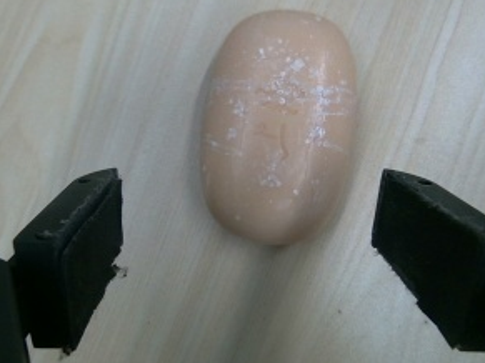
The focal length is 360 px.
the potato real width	58 mm
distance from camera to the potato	130 mm
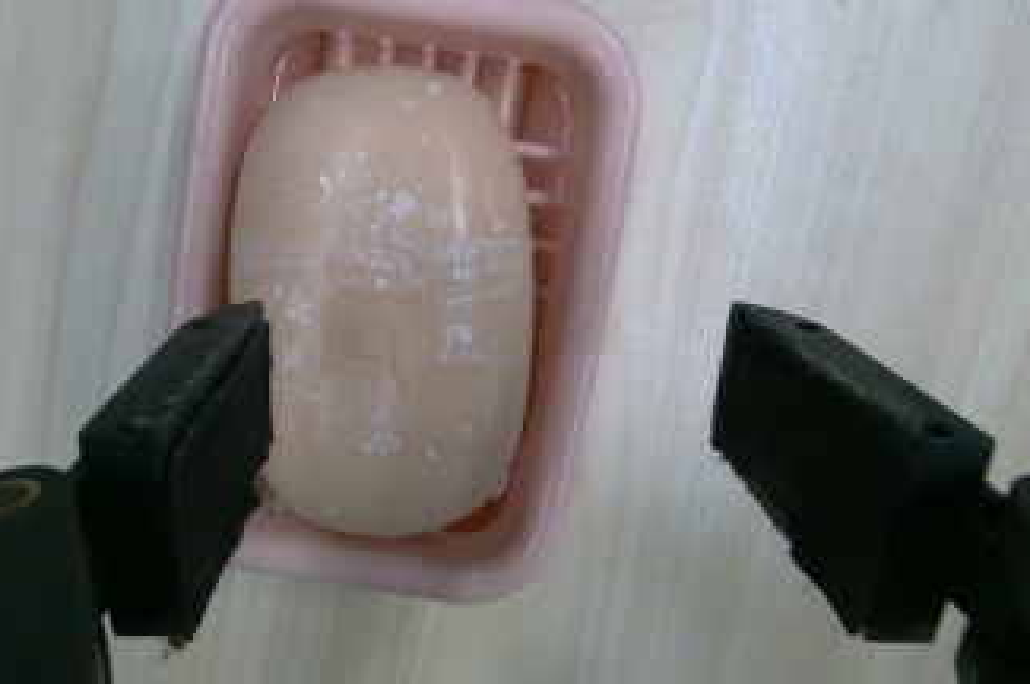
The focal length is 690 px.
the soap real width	55 mm
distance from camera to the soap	119 mm
